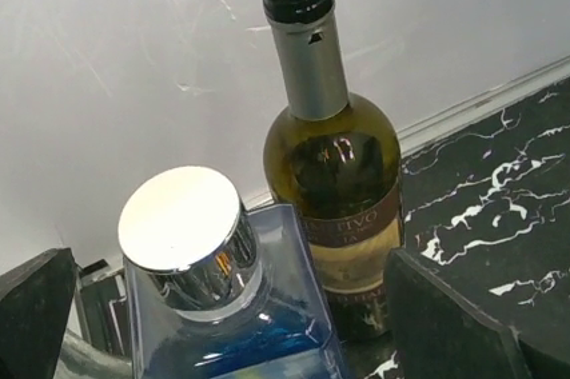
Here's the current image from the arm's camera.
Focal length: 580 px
the shiny chrome cap @ [186, 232] est. width:
0.03 meters.
nearer of the blue chrome-capped bottle @ [240, 371] and the wine bottle @ [331, 151]:
The blue chrome-capped bottle.
